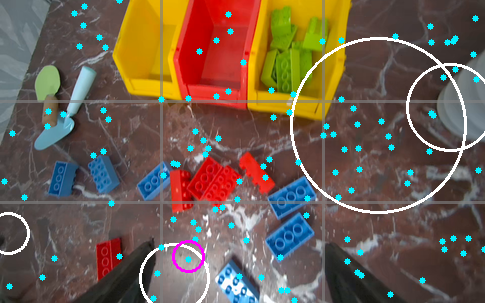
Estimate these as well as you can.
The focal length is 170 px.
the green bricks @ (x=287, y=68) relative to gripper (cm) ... right by 7.7, up by 7.8, forward by 23.2
